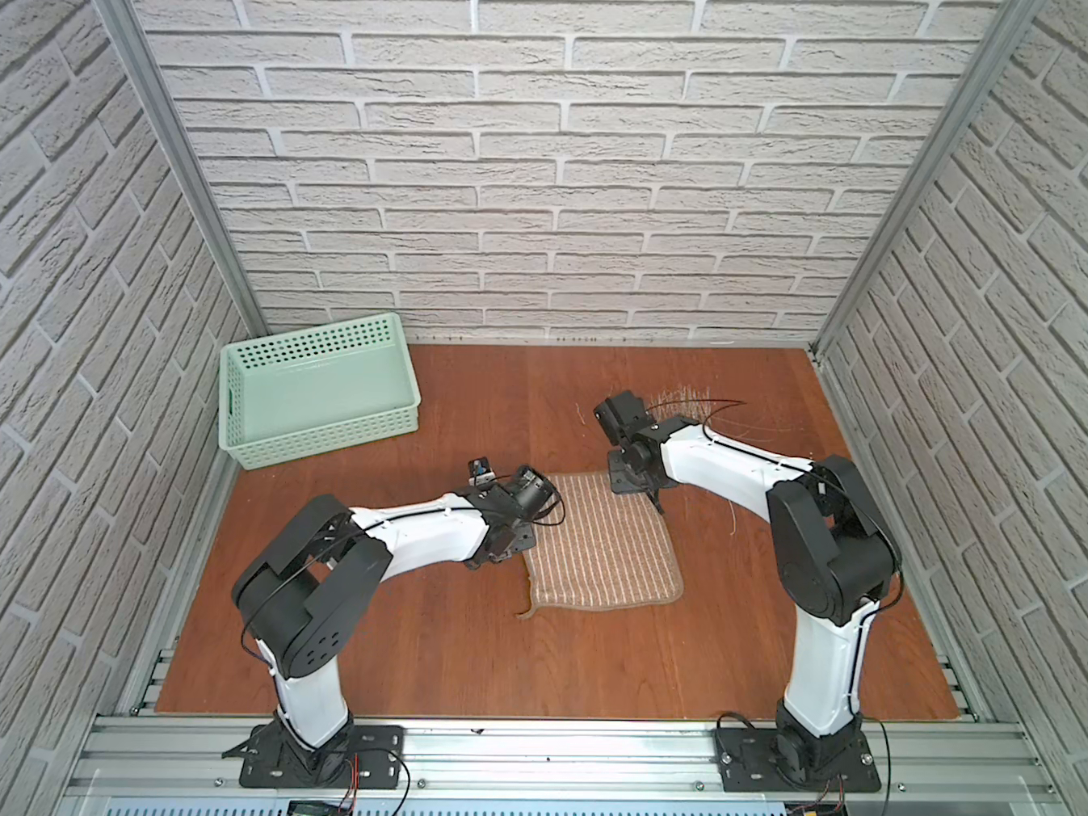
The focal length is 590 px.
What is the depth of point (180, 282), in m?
0.966
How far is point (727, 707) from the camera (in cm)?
80.2
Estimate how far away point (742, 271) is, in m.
1.131
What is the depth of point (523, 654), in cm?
84.1
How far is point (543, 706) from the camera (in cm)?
79.9
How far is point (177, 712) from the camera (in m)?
0.794
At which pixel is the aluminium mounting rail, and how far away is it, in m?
(567, 772), 0.754 m
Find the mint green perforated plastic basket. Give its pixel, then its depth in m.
(342, 384), 1.179 m
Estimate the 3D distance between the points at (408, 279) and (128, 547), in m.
0.647
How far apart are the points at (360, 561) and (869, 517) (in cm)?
45.9
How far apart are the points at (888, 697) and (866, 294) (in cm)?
70.9
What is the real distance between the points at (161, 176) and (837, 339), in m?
1.278
